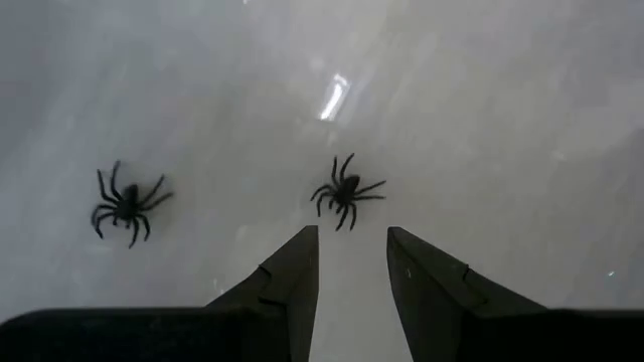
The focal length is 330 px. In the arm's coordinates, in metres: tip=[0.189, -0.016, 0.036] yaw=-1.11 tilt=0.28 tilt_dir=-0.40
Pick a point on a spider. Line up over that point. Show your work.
Spider: pixel (343, 194)
Spot straight below the gripper: (327, 210)
Offset right in the picture ≈ 0.008 m
Offset up in the picture ≈ 0.007 m
Picture right, in the arm's axes = (cos(yaw), sin(yaw)) = (cos(-1.11), sin(-1.11)) = (0.445, -0.896)
Picture up, in the arm's axes = (-sin(yaw), cos(yaw)) = (0.896, 0.445)
Move = offset right · picture right + offset up · picture up = 0.008 · (0.445, -0.896) + 0.007 · (0.896, 0.445) = (0.010, -0.004) m
New position = tip + move = (0.189, -0.016) + (0.010, -0.004) = (0.199, -0.020) m
Distance to move = √(0.010² + (-0.004)²) = 0.011 m
Already lined up (within 0.02 m)? 0.011 < 0.02, so yes
